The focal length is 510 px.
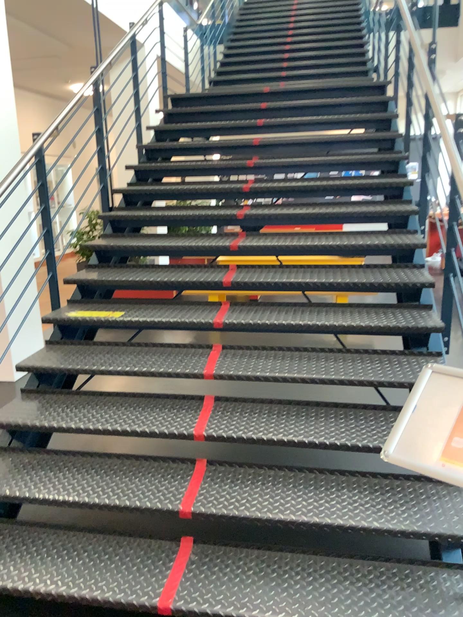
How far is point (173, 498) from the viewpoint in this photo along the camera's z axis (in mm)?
2047

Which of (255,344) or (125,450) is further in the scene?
(255,344)

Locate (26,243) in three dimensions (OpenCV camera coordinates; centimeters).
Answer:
(-165, -47, 416)

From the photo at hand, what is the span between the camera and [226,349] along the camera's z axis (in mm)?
2643

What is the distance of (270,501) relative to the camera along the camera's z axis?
6.50 feet

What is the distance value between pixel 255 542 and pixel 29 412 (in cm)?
121

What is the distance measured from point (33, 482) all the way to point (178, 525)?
0.64 m

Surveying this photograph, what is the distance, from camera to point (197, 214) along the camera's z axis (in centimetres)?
348

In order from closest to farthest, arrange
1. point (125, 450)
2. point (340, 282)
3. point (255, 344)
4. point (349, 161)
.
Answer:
point (125, 450)
point (255, 344)
point (340, 282)
point (349, 161)

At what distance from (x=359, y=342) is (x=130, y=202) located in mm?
2053

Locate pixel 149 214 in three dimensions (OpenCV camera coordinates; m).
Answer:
(-0.56, -0.60, 3.54)

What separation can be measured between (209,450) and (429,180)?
2.27 m

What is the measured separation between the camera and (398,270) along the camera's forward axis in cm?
288

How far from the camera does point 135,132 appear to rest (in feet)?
14.1

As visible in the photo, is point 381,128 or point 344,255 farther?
point 381,128

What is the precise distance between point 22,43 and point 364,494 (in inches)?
188

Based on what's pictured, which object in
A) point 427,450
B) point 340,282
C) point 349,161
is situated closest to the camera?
point 427,450

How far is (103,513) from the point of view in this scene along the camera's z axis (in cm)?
211

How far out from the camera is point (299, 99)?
14.7 feet

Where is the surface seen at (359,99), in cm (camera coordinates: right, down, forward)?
(108, -169, 428)

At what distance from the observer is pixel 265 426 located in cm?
226

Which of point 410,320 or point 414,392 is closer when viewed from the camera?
point 414,392

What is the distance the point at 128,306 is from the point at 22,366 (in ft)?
2.30
